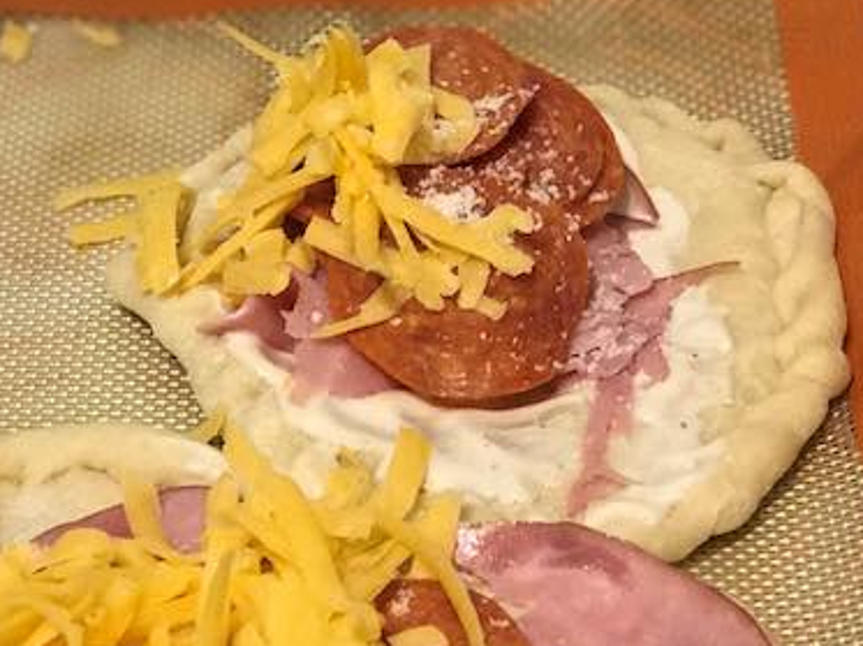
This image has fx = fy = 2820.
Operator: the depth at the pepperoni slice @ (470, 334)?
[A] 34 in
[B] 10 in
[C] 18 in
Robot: C
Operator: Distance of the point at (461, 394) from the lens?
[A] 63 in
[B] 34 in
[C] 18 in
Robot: C
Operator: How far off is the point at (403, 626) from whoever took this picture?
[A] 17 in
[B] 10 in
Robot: A
